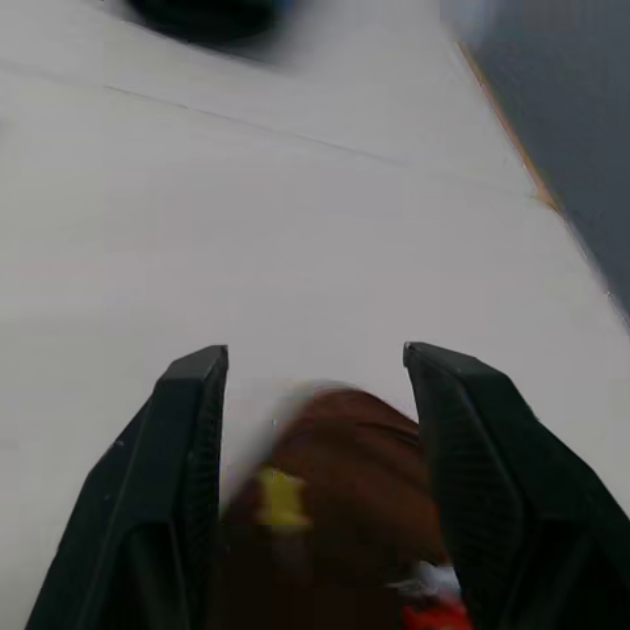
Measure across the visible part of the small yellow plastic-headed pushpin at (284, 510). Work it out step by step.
Physical size ≈ 1.6 cm
Edges: (284, 474), (284, 533)
Size in the image = 533 − 474 = 59 px
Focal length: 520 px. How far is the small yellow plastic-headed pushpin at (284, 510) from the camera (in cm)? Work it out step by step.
Distance = focal length × physical size / size in the image = 520 × 1.6 / 59 = 14.1 cm
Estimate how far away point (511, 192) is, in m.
0.32
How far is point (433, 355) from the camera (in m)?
0.09
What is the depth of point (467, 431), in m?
0.07
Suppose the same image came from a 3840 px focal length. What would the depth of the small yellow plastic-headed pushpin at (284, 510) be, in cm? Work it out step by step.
Distance = focal length × physical size / size in the image = 3840 × 1.6 / 59 = 104.1 cm
